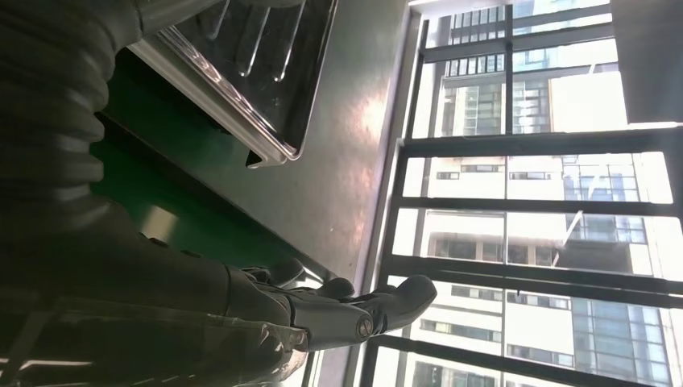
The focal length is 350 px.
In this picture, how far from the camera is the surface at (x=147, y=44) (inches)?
It's roughly 8.5 in from the lens.
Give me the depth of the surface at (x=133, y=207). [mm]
About 305 mm.
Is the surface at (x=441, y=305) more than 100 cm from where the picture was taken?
Yep
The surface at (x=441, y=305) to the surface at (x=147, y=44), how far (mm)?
roughly 2900 mm
